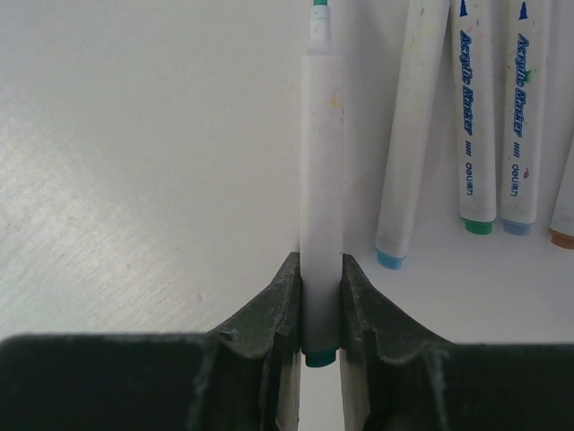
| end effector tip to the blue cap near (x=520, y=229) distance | 3.0 in |
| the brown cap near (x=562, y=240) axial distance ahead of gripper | 0.3 in |
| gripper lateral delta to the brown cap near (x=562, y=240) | right: 3.8 in |
